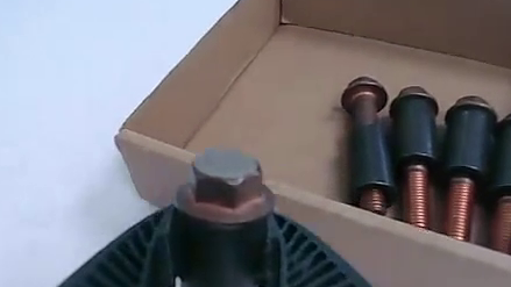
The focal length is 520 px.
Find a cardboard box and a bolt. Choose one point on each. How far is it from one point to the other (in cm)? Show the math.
Cardboard box: at (255, 90), depth ≈ 27.4 cm
Bolt: at (413, 109), depth ≈ 22.2 cm
Difference across the image ≈ 6.6 cm
Depth difference = 27.4 - 22.2 = 5.2 cm
Distance = √(difference across the image² + depth difference²) = √(6.6² + 5.2²) = 8.4 cm
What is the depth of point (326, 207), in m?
0.162
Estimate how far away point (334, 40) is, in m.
0.293
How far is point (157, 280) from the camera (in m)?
0.111
